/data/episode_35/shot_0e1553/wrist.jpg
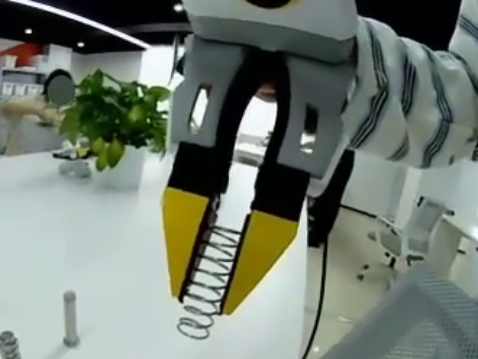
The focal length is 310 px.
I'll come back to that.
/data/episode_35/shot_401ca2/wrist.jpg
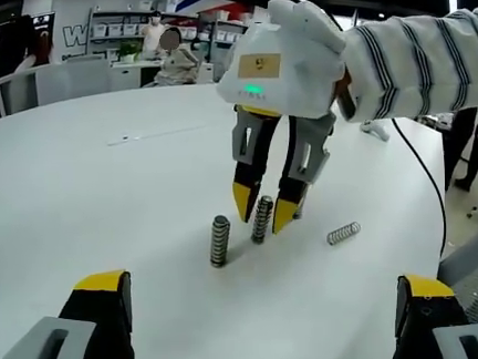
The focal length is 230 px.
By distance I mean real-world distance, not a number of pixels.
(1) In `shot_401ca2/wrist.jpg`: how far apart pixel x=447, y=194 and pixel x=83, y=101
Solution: 358.4 centimeters
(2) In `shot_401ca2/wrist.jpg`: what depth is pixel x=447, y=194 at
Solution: 210.6 centimeters
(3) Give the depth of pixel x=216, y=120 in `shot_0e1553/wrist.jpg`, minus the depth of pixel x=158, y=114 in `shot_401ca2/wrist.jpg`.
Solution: -50.4 centimeters
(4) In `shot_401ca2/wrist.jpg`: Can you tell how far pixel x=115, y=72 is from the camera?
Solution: 229.5 centimeters
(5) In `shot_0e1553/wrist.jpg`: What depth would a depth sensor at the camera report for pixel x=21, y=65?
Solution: 472.2 centimeters
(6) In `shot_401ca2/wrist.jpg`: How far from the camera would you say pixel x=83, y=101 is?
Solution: 74.3 centimeters
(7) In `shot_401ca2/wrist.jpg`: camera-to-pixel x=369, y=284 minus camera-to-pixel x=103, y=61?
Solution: -76.1 centimeters
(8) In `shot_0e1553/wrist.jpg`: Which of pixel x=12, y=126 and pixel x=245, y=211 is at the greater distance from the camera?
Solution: Pixel x=12, y=126
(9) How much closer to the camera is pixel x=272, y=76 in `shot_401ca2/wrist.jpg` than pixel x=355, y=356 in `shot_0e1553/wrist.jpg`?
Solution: 11.6 centimeters
